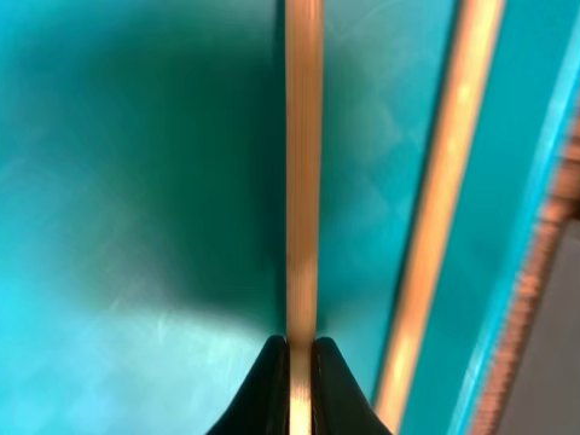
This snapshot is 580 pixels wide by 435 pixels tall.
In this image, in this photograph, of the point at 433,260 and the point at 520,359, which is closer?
the point at 433,260

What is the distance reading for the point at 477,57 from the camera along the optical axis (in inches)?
2.99

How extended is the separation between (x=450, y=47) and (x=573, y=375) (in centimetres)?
8.8

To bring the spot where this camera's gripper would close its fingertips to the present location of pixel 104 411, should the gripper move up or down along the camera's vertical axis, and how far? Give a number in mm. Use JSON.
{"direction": "down", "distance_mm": 18}

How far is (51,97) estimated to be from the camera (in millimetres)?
78

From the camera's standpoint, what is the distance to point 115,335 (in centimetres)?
9.8

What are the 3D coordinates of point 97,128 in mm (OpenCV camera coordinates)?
(-39, -18, 79)

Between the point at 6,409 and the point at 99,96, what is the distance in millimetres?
87

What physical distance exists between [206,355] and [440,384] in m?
0.063

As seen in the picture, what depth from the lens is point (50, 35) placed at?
2.95 inches

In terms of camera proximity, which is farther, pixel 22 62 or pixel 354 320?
pixel 354 320

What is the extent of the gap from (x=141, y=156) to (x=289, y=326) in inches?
1.99

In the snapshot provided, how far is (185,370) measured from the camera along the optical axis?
10.2 cm

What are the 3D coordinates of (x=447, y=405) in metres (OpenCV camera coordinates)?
(0.044, 0.052, 0.106)

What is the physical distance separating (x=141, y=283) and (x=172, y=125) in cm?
3.8

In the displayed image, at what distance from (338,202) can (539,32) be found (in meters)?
0.053

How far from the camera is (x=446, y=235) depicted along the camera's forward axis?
0.293 ft

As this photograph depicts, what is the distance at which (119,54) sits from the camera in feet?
0.245

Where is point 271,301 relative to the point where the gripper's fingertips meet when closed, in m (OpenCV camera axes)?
(-0.006, -0.014, 0.000)

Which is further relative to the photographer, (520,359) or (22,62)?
(520,359)

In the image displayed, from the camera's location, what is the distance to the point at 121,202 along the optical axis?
0.085m

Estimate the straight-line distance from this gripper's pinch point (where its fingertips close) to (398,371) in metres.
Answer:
0.027

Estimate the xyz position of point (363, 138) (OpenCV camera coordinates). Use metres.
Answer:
(0.016, -0.017, 0.082)

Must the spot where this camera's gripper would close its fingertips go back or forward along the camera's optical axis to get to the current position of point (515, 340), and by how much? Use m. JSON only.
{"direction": "forward", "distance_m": 0.018}

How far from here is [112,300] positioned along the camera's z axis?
0.094 metres
